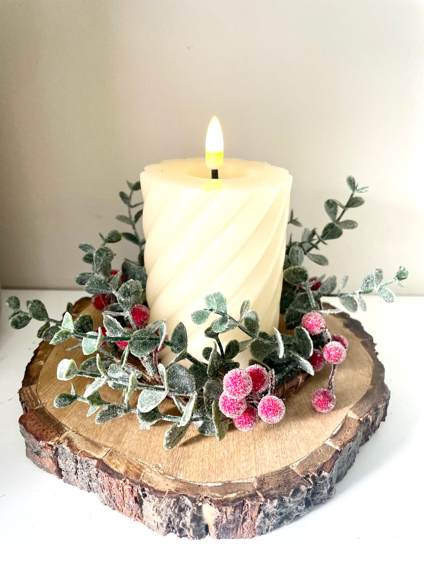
**What's farther from the viewpoint: the candle top rim or the cream pillar candle at (215, 241)?
Options: the cream pillar candle | the candle top rim**
the candle top rim

**What's the minimum gripper opening that fits around the wood slice?
Options: 0.016 m | 0.073 m | 0.157 m | 0.034 m**
0.157 m

**Measure how far the wood slice at (200, 462) and the candle ring wreath at (218, 365) are from each other.
Options: 0.044 m | 0.097 m**
0.044 m

